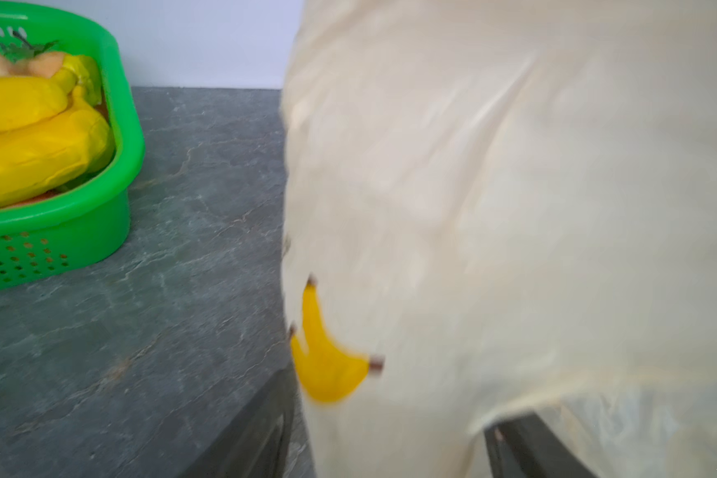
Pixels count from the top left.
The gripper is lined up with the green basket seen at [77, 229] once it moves twenty centimetres left and zero centimetres up.
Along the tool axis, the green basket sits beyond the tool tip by eleven centimetres.
